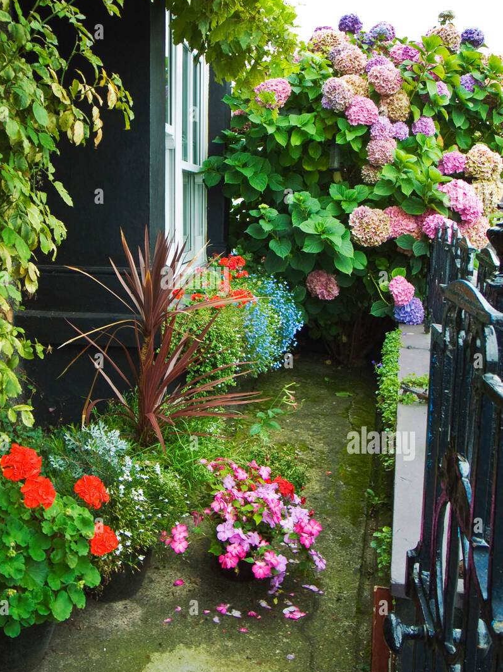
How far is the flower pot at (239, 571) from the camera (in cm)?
260.8
